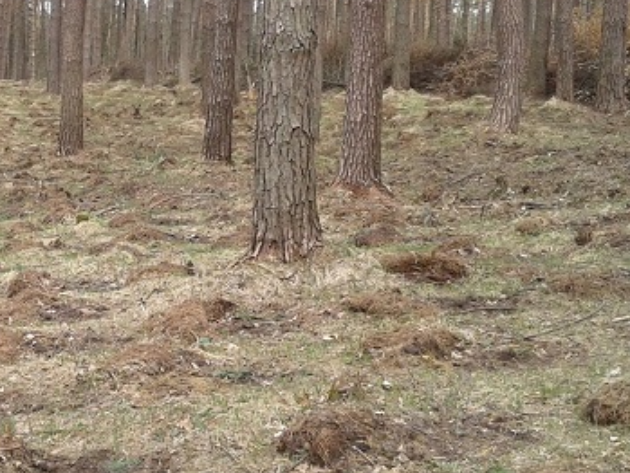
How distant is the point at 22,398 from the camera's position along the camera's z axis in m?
4.88

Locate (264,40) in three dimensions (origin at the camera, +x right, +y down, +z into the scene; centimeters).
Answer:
(-40, -154, 687)

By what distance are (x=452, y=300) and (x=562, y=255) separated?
64.3 inches

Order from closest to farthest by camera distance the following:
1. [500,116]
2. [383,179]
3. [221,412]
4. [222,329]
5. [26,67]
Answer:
[221,412] → [222,329] → [383,179] → [500,116] → [26,67]

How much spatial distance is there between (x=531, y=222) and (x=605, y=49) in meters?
7.59

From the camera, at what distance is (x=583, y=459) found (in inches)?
157

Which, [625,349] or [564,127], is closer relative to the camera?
[625,349]

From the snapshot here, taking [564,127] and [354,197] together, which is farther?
[564,127]

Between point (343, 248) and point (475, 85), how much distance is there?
1215 centimetres

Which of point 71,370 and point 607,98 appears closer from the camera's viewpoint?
point 71,370

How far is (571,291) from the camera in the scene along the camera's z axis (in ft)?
21.3

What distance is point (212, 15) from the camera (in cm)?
1666

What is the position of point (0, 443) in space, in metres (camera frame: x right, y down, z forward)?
(-1.50, 0.99, 4.10)

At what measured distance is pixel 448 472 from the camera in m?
3.96

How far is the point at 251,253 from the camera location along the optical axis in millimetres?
7130

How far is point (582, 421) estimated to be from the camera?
14.5 ft

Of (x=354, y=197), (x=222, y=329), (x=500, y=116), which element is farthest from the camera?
(x=500, y=116)

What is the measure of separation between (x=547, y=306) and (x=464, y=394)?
1.73 m

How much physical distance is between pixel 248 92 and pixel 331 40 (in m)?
2.67

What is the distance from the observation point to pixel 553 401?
4.68m

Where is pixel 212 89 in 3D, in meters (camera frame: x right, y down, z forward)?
(-1.56, -2.24, 13.19)

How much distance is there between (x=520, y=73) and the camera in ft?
44.7

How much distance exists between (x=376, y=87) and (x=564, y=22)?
701cm
